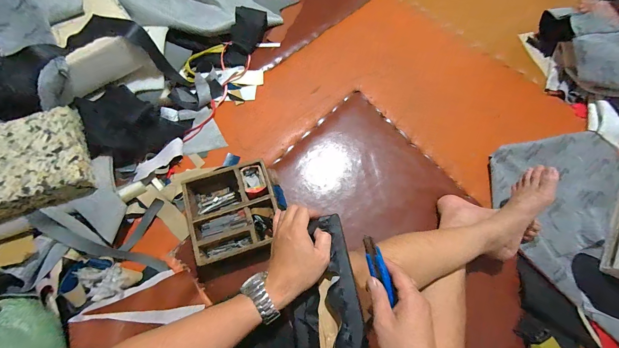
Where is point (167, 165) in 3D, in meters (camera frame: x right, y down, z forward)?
(-0.405, -0.024, 0.753)

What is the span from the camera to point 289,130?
2.722 feet

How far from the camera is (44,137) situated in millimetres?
604

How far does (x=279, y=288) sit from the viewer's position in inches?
14.52

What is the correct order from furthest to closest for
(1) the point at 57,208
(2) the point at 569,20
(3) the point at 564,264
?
(2) the point at 569,20, (3) the point at 564,264, (1) the point at 57,208

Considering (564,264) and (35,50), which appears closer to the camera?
(35,50)

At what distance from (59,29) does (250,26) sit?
513 millimetres

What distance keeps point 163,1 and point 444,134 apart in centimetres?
110.1

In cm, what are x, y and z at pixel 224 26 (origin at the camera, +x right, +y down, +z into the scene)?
(-28.7, -50.0, 89.4)

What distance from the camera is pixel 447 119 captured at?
83.9 centimetres

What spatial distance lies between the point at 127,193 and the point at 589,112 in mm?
1399

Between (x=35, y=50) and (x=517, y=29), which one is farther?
(x=517, y=29)

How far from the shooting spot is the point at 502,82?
901 millimetres

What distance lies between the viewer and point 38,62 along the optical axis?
2.027ft

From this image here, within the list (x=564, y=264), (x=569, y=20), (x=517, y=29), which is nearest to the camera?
(x=564, y=264)

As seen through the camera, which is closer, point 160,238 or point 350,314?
point 350,314

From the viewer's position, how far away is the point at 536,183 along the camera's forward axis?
24.11 inches

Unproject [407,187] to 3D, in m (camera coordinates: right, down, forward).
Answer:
(0.284, 0.038, 0.769)

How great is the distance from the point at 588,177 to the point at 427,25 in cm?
70.1

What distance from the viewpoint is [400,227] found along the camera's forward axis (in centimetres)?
71.6

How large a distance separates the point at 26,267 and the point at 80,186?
0.197 meters

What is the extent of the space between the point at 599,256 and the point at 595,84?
51.9 centimetres

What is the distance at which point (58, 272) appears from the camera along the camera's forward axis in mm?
604
